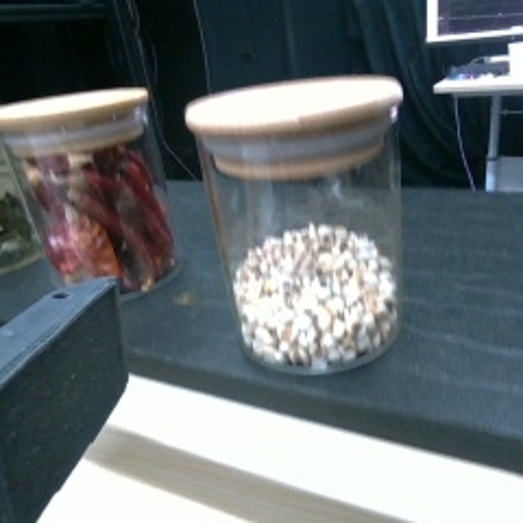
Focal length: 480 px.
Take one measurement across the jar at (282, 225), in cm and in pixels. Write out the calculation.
Actual size: about 6.1 cm
Opposite edges: (214, 225), (399, 225)
Size in the image = 399 - 214 = 185 px
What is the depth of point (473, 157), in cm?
208.4
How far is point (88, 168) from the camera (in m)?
0.196
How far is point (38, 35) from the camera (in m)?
1.351
